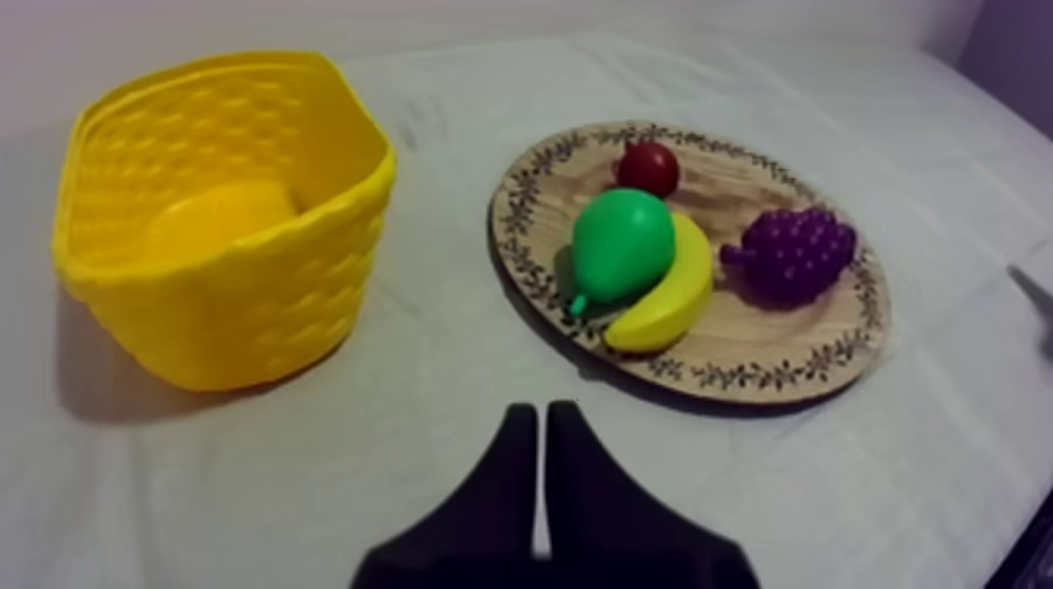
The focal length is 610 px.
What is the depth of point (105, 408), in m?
0.293
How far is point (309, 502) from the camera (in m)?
0.280
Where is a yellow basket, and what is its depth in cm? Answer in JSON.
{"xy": [224, 315], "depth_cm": 26.1}
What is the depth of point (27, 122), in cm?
47.8
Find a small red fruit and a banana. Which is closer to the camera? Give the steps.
Small red fruit: pixel (649, 168), depth ≈ 45.4 cm
Banana: pixel (663, 314), depth ≈ 34.7 cm
Depths: 34.7 < 45.4
Answer: banana
